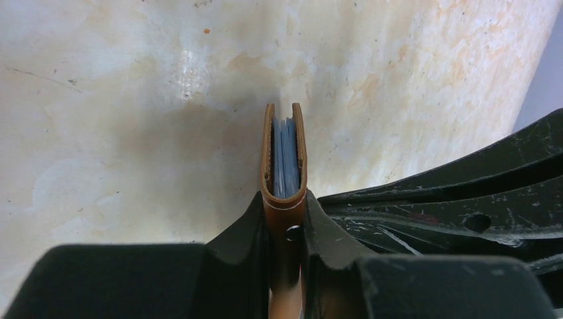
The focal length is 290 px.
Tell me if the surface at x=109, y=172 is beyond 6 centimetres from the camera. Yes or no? yes
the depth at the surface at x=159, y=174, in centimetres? 13.8 centimetres
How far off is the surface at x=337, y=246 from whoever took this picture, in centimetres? 7.8 centimetres
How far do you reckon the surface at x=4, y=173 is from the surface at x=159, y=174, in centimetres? 5.3 centimetres
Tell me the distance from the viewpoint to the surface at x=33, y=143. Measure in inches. 4.1 inches
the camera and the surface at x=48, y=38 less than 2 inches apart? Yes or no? no
